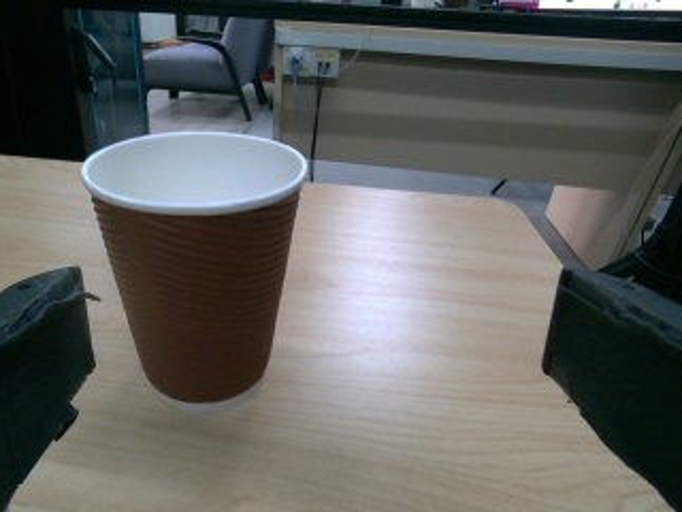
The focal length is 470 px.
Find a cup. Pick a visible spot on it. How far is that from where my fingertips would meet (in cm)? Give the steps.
Where the fingertips would meet: at (314, 282), depth ≈ 11.2 cm
Cup: at (195, 265), depth ≈ 16.3 cm
Forward = object depth − fingertip depth = 16.3 − 11.2 = 5.1 cm
Right of the fingertips ≈ -3.8 cm
Down from the fingertips ≈ -0.3 cm
Total distance = √(forward² + right² + down²) = √(5.1² + (-3.8)² + (-0.3)²) = 6.4 cm
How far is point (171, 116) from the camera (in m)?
3.277
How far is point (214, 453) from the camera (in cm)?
19.6
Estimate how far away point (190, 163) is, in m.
0.219
